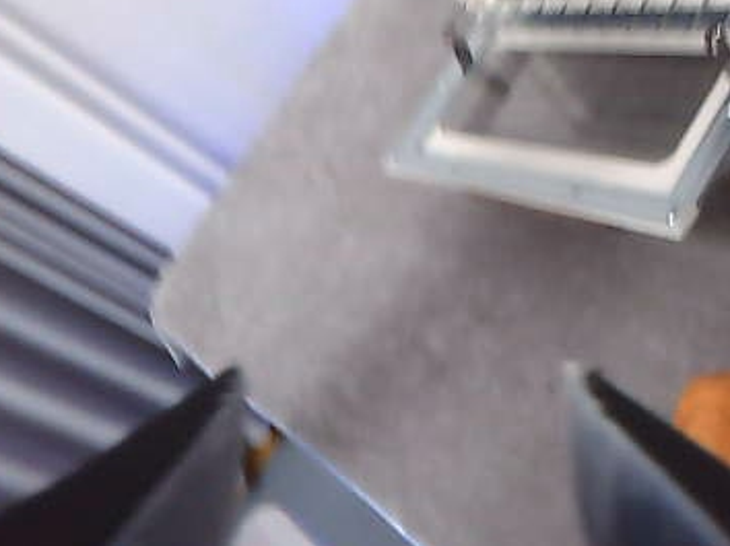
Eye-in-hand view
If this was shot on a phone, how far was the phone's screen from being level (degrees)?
Approx. 54 deg

